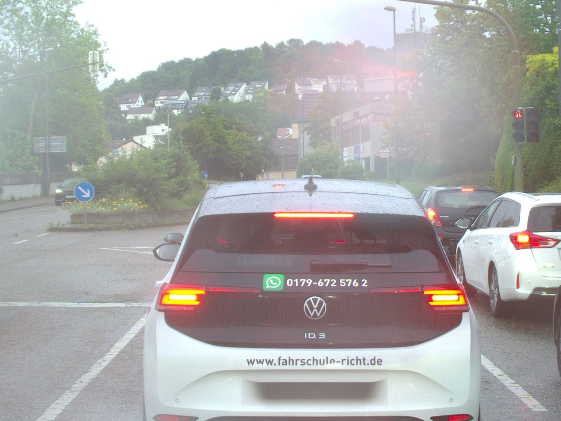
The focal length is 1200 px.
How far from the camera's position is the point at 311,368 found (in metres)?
5.71

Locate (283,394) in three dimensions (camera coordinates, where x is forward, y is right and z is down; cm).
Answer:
(572, 2, 87)

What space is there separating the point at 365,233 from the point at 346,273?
214 millimetres

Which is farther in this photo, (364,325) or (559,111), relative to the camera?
(559,111)

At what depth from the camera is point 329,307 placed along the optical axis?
5.79 meters

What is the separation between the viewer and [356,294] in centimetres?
576

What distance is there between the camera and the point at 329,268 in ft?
19.0

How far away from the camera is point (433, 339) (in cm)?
585

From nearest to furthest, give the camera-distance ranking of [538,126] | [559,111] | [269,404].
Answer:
[269,404], [538,126], [559,111]

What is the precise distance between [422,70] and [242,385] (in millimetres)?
51860

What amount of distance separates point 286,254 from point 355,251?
334mm

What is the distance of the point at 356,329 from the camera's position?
576cm

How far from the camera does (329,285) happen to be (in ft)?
18.9

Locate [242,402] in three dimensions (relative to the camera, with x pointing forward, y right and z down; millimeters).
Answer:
(5733, -184, 908)

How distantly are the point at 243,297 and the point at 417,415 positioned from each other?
1004 millimetres

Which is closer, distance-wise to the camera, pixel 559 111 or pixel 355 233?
pixel 355 233

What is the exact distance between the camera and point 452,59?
57575mm

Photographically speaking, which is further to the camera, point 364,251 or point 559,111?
point 559,111

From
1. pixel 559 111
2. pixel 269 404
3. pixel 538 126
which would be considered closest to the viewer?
pixel 269 404

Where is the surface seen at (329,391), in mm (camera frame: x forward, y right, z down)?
(5714, 234, 854)

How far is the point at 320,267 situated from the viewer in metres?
5.80

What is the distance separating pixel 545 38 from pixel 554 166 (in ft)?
78.9

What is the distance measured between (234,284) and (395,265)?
80 centimetres
